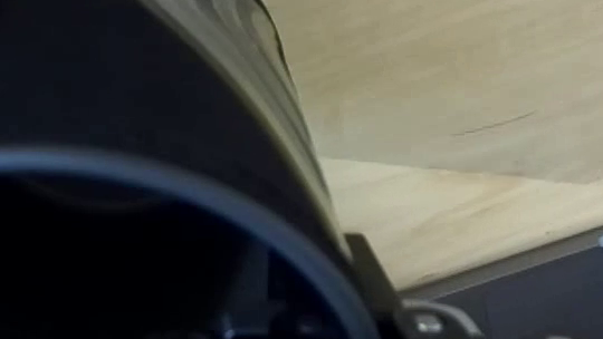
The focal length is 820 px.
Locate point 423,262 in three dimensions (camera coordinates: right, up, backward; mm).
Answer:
(55, -43, -390)

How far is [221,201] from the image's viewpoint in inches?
4.08

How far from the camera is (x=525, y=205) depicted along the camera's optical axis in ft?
1.26

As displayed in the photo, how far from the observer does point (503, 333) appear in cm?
41.0

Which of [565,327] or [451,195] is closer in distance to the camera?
[451,195]

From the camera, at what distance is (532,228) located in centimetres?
39.1

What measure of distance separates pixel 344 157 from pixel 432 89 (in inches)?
1.75

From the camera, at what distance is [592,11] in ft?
1.11

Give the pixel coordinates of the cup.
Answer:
[72,63]

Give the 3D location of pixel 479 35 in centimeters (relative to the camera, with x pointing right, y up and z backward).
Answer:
(6.7, 5.2, -33.4)

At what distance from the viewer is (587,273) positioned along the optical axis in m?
0.40

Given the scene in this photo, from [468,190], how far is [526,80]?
5.3cm

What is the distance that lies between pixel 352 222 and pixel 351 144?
40mm

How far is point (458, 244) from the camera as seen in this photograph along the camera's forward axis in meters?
0.39

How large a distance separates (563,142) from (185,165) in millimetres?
292

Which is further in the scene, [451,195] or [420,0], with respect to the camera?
[451,195]

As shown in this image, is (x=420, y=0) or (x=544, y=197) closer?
(x=420, y=0)

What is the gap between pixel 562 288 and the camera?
0.40 m
